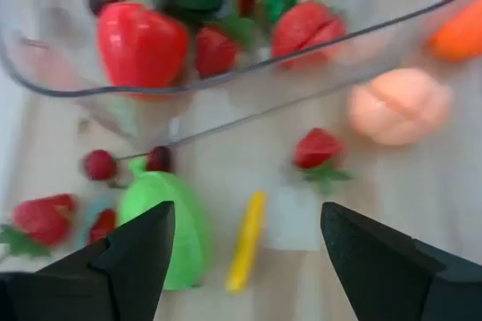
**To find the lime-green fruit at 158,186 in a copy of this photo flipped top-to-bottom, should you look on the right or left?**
left

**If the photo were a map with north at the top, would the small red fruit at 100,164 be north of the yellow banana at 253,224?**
yes

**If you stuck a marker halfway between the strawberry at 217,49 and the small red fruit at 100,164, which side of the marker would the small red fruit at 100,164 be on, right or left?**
left

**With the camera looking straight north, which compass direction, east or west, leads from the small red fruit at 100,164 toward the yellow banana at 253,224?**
east

